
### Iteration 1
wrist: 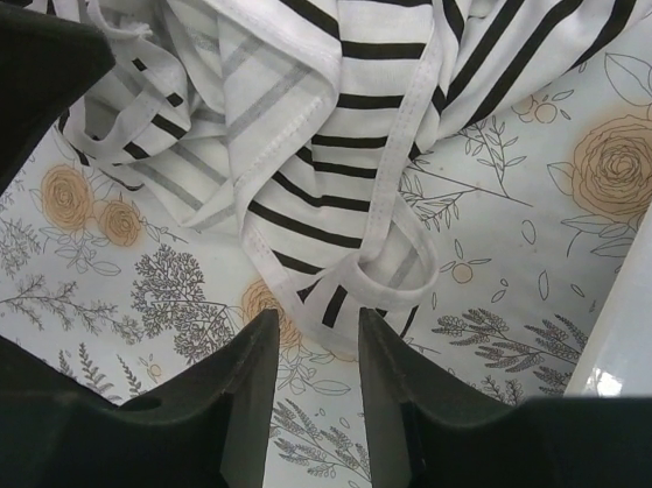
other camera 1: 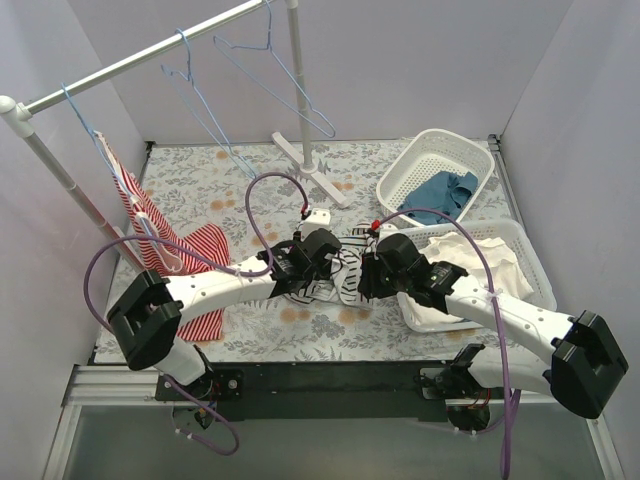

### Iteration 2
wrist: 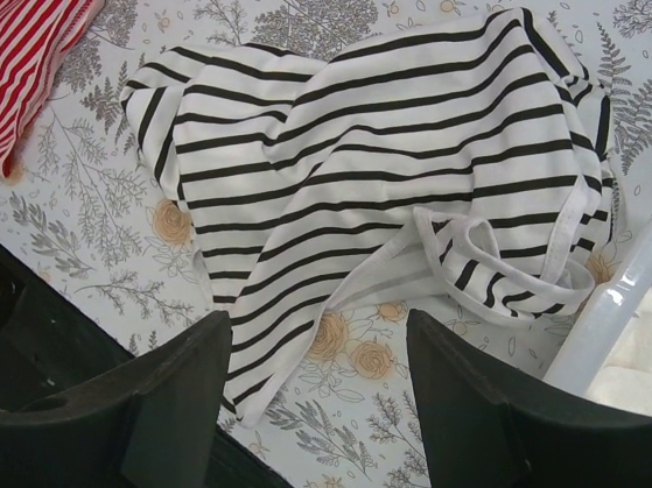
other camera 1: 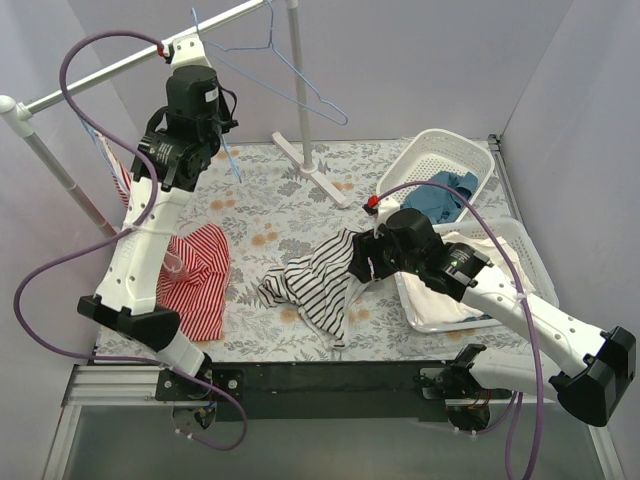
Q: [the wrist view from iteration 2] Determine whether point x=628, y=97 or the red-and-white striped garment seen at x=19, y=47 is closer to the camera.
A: Point x=628, y=97
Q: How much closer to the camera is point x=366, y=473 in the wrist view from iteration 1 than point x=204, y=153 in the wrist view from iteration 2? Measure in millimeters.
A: 49 millimetres
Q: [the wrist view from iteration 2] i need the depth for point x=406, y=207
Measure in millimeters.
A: 281 millimetres
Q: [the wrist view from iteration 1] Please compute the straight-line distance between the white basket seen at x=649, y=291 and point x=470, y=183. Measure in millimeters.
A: 111 millimetres
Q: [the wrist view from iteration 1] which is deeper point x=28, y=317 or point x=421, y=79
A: Point x=28, y=317
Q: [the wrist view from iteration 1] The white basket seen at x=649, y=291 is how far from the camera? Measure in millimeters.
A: 100 millimetres
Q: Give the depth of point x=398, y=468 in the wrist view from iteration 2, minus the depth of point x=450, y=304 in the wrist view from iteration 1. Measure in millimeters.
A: 101 millimetres
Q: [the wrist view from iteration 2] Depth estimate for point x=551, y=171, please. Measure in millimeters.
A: 237 millimetres
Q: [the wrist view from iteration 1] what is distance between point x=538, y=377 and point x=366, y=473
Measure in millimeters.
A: 103 millimetres
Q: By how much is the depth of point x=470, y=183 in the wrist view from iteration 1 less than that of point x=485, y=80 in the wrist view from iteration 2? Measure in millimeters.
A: 73 millimetres
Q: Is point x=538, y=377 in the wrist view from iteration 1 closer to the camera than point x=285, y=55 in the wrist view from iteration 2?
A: Yes
